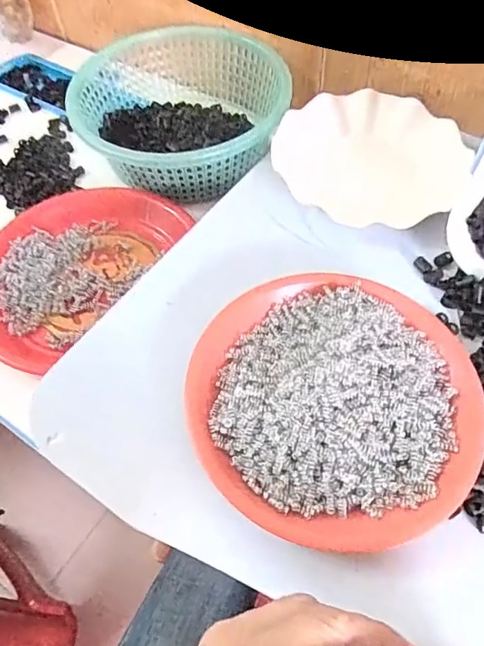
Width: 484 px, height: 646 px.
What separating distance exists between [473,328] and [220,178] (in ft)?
0.952

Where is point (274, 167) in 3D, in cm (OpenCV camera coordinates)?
(3.1, -14.4, 46.7)

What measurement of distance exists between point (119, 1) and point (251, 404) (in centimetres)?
68.5

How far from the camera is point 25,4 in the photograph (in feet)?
2.431

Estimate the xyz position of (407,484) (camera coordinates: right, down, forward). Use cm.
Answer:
(10.4, 10.1, 31.6)

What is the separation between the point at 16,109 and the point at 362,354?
58.5 centimetres

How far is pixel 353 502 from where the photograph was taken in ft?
1.021

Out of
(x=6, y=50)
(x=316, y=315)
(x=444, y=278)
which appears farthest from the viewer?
(x=6, y=50)

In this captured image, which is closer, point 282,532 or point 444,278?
point 282,532

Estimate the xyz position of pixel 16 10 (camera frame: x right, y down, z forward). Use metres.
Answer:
(-0.331, -0.460, 0.739)

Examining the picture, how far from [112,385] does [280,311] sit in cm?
13.9

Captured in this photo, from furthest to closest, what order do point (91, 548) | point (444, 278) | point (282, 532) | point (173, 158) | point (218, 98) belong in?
point (91, 548) → point (218, 98) → point (173, 158) → point (444, 278) → point (282, 532)

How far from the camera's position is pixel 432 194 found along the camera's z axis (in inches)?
17.54

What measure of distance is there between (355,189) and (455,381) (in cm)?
20.0

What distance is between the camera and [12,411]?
0.428 meters

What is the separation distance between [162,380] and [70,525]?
0.714 m

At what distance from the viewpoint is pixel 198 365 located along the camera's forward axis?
1.157 ft

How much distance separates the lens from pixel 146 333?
1.295 ft

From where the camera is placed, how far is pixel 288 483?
0.311 m

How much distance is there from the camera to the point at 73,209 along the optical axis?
544mm

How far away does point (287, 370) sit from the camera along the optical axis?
349 millimetres

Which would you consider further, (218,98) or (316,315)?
(218,98)
